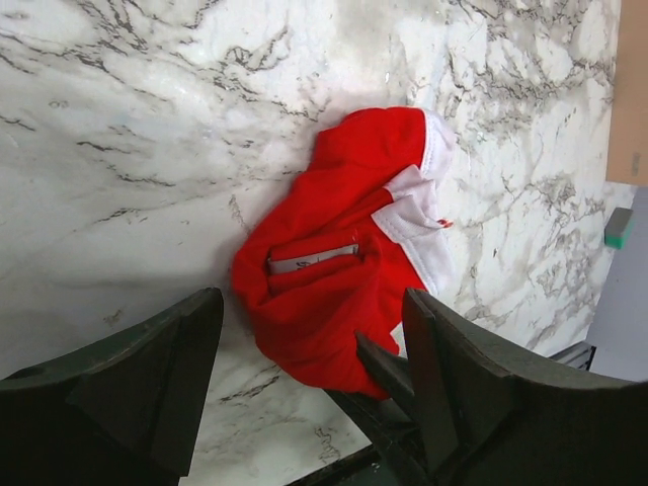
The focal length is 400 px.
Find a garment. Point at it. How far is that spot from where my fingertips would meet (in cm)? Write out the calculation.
Where the fingertips would meet: at (309, 298), depth ≈ 14.9 cm
Garment: at (322, 272), depth ≈ 15.7 cm
Forward = object depth - fingertip depth = 15.7 - 14.9 = 0.8 cm
Right of the fingertips ≈ 0.5 cm
Down from the fingertips ≈ -0.9 cm
Straight-line distance = √(forward² + right² + down²) = √(0.8² + 0.5² + (-0.9)²) = 1.3 cm
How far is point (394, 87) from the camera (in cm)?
18.9
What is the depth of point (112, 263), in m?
0.126
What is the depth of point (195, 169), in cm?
13.5
